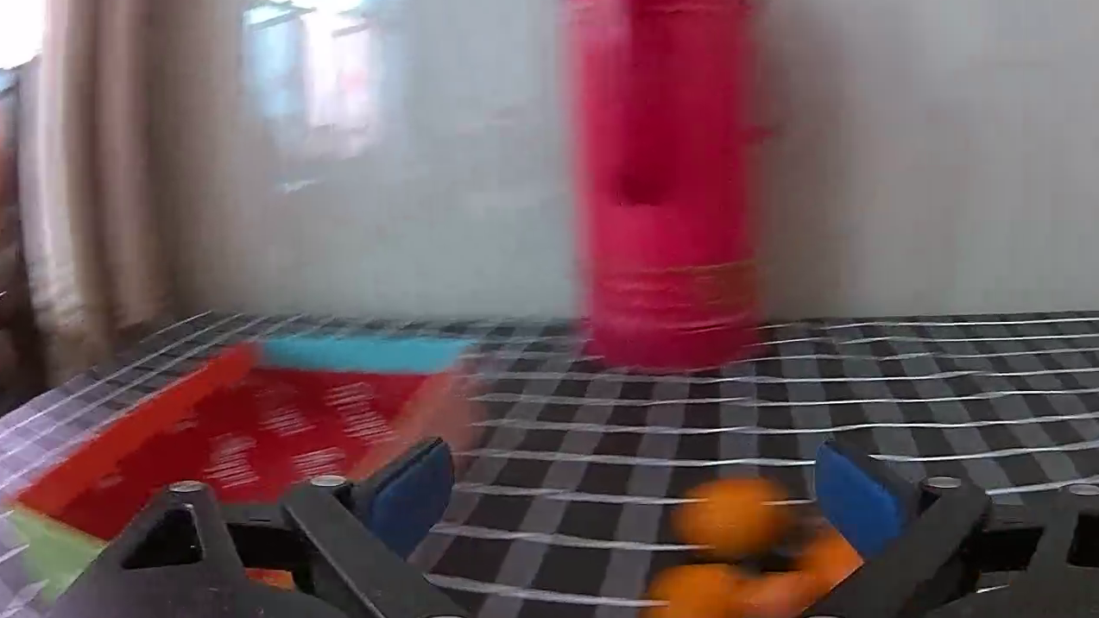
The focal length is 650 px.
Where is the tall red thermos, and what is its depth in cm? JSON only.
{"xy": [667, 145], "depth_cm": 42.5}
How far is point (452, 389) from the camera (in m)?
0.33
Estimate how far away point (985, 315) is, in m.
0.54
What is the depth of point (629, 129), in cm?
41.2
